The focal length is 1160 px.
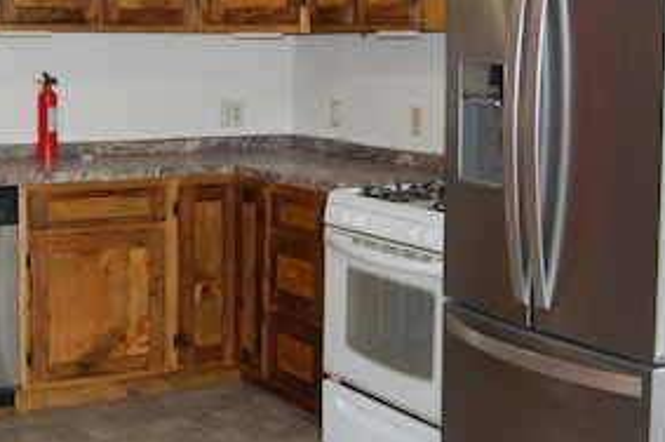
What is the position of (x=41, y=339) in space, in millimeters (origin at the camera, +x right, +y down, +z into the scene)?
(-1084, 442, 4259)

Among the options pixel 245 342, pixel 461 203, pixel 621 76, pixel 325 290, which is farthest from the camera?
pixel 245 342

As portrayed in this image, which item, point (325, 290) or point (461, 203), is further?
point (325, 290)

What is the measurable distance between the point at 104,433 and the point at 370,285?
1.17 metres

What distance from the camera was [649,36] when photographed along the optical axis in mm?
2497

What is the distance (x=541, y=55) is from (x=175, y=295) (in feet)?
7.33

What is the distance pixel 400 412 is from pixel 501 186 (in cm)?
99

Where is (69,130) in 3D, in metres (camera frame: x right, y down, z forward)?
(-1.13, -0.39, 4.90)

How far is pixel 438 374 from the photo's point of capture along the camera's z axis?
11.1 feet

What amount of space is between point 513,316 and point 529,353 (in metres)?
0.10

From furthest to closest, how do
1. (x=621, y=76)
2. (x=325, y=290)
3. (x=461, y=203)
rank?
1. (x=325, y=290)
2. (x=461, y=203)
3. (x=621, y=76)

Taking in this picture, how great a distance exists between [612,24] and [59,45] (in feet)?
9.49

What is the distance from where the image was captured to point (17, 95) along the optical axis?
187 inches

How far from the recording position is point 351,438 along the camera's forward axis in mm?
3836

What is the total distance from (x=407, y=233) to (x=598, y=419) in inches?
36.2

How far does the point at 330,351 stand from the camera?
12.8ft

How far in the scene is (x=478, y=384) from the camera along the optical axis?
10.00 ft

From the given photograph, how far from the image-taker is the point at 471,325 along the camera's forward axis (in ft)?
10.00

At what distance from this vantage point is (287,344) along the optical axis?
4.38 metres

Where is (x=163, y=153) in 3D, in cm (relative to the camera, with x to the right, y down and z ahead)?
(-75, -30, 506)

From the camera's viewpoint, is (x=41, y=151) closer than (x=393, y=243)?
No

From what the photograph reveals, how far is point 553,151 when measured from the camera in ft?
8.89

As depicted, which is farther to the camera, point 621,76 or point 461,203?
point 461,203
